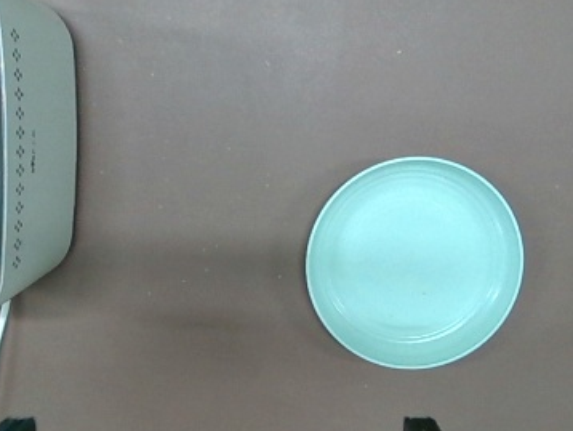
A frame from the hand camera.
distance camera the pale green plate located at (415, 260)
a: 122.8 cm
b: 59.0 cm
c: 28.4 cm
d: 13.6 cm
b
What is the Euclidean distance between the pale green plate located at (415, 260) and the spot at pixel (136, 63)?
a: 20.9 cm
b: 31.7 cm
b
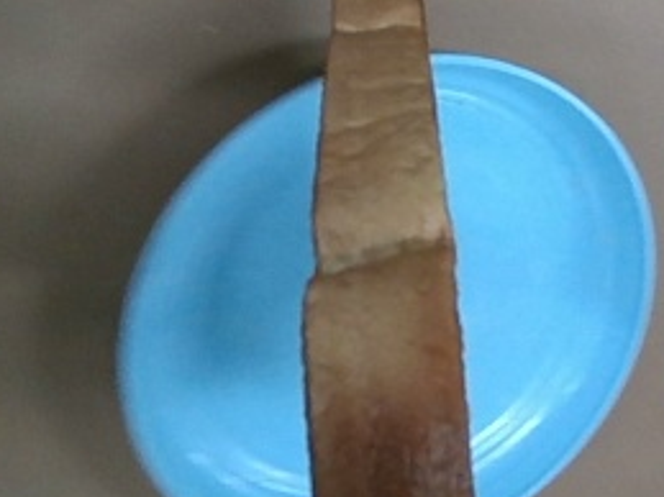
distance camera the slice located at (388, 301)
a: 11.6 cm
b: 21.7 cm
a
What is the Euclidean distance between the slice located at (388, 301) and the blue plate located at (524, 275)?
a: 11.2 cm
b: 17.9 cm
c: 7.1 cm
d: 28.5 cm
d
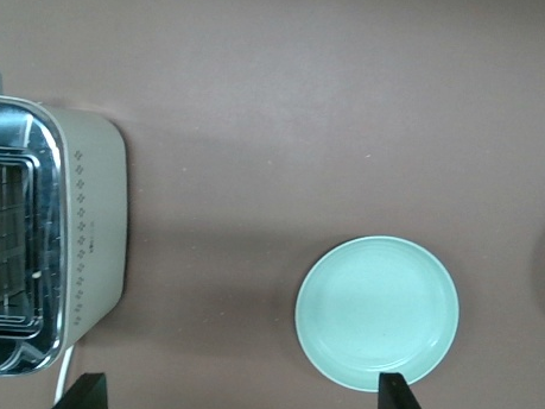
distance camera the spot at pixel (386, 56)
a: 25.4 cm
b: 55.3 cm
b
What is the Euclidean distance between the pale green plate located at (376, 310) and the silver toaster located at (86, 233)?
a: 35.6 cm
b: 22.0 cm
a
